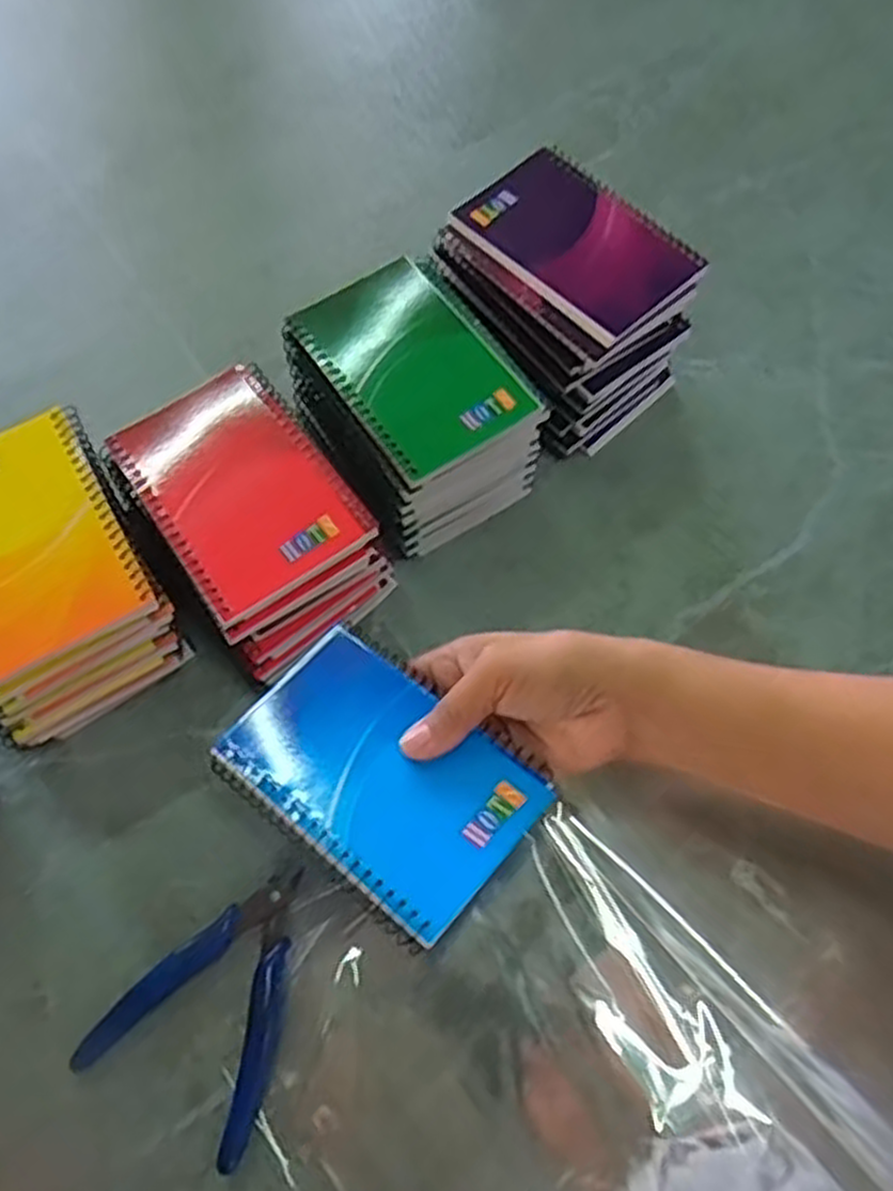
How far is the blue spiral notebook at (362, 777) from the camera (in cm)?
37.1
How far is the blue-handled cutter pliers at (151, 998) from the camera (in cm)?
39.1
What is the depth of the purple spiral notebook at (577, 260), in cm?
48.5
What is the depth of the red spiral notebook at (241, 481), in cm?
43.8
